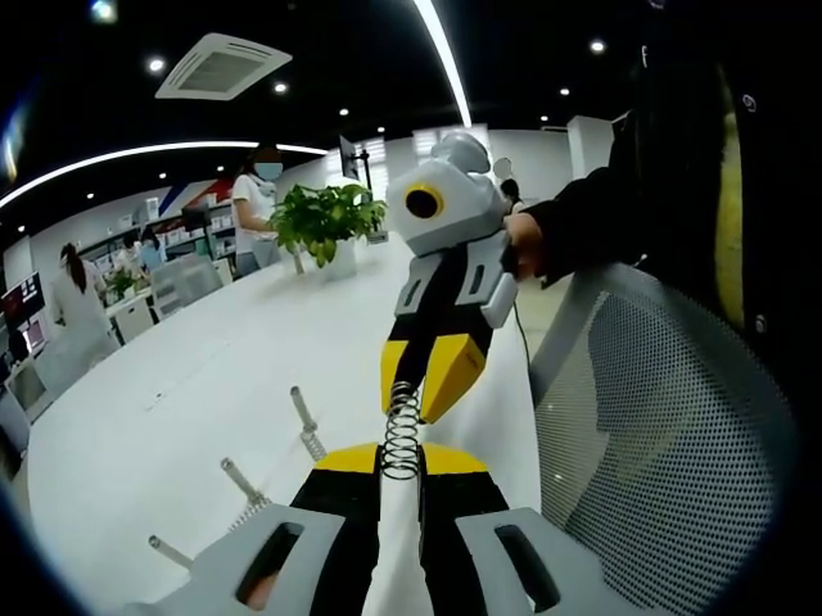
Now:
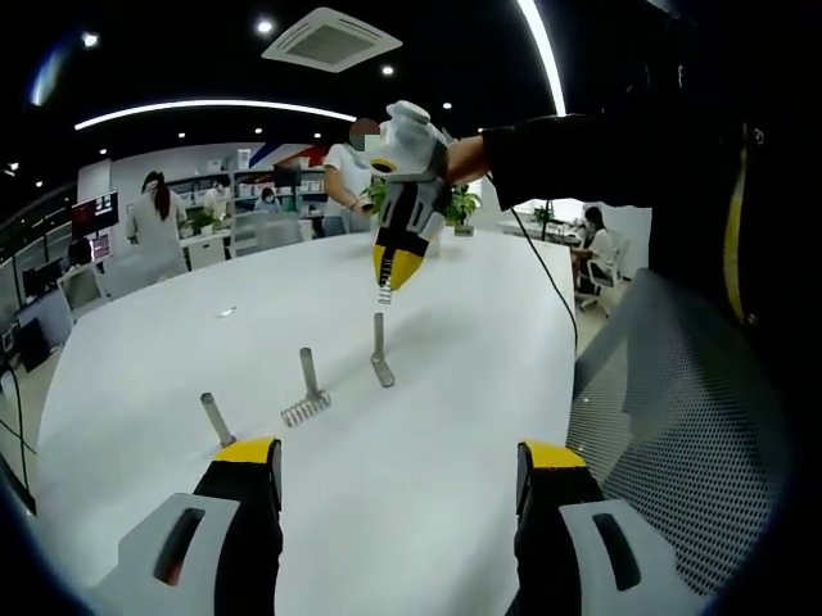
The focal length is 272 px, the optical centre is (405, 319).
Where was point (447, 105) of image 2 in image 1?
[344, 112]
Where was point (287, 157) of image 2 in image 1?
[194, 197]
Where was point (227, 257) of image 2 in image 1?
[154, 318]
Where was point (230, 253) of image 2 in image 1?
[156, 313]
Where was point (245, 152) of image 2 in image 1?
[153, 200]
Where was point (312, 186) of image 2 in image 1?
[223, 222]
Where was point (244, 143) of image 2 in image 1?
[151, 191]
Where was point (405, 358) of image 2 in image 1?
[339, 423]
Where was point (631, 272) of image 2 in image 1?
hidden
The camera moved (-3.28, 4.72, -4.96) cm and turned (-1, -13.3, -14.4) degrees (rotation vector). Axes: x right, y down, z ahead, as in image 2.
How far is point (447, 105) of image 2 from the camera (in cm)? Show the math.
In image 1: (344, 112)
Lens distortion: too large to triangulate
Depth ≈ 367.5 cm
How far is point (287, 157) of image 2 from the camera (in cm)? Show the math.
In image 1: (194, 197)
Lens distortion: too large to triangulate
Depth ≈ 487.9 cm
